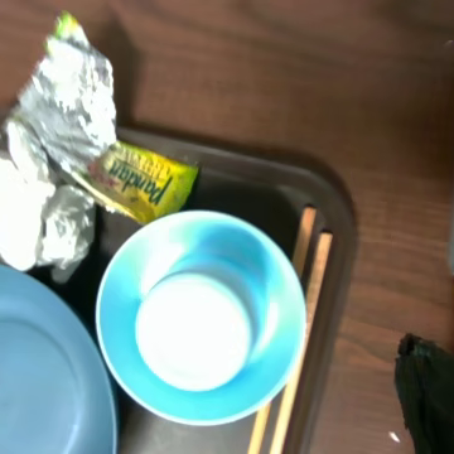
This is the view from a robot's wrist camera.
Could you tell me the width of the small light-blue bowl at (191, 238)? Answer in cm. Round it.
12 centimeters
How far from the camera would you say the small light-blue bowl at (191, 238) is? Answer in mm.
251 millimeters
